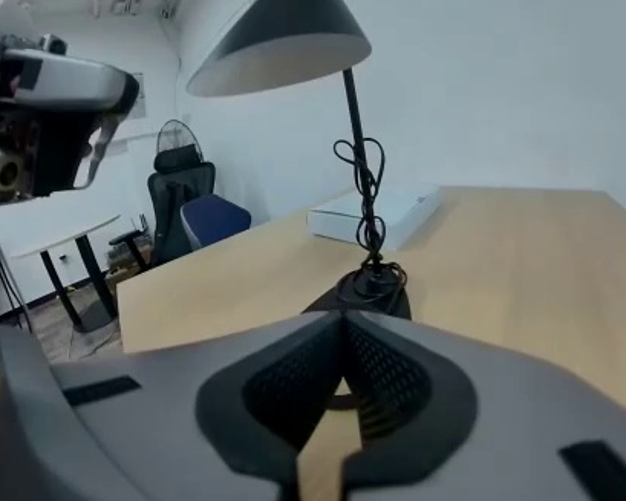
Input: Could you check which is nearer to the camera, the surface at (493, 134) or the surface at (280, 103)? Tell me briefly.
Output: The surface at (493, 134), it seems.
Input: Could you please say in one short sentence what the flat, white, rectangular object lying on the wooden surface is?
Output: It appears to be a flat white box.
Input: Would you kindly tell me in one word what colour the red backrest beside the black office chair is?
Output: Blue
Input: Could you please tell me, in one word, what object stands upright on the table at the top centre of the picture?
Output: Lamp
Input: Camera distance of the point at (172, 137)? Answer in a sentence.
Output: The camera is 2139 millimeters from the point at (172, 137).
Input: Farther one, the surface at (372, 66) or the surface at (493, 245)? Tell me briefly.
Output: The surface at (372, 66), by depth.
